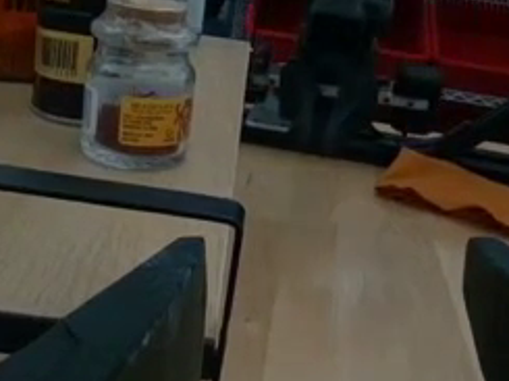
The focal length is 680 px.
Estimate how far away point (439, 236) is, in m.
0.603
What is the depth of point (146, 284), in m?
0.085
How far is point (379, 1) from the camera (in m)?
0.561
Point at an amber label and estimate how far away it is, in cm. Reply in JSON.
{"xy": [152, 125], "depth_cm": 24.8}
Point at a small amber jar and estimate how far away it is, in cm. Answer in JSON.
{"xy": [142, 71], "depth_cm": 24.3}
